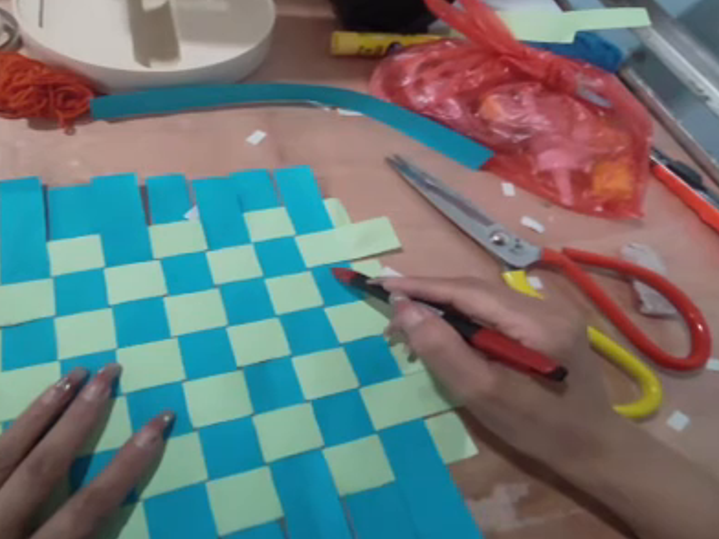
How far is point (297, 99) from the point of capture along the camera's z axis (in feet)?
1.322

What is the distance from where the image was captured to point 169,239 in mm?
336

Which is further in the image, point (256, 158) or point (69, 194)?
point (256, 158)

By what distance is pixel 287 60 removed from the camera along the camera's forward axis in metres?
0.416

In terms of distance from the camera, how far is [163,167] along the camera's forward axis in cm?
35.2

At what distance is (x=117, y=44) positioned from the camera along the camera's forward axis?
0.340 m

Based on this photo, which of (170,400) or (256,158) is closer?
(170,400)

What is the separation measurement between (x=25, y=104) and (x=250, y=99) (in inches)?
6.02

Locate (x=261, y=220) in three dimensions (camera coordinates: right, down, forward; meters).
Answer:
(-0.061, -0.038, 0.355)

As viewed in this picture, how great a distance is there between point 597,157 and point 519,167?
5.4 cm

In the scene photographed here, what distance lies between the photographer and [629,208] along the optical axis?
0.423 meters

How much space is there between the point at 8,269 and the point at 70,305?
44 mm

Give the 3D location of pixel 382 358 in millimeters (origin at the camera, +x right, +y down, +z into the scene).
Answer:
(10, 59, 342)

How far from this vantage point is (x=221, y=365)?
1.050ft

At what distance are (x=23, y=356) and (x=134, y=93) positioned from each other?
22.0 centimetres

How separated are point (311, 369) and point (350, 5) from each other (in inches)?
14.45

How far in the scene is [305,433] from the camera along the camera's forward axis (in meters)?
0.320

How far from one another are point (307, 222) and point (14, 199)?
176mm

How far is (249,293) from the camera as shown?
0.339m

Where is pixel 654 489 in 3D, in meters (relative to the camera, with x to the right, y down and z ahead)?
(0.119, 0.113, 0.295)
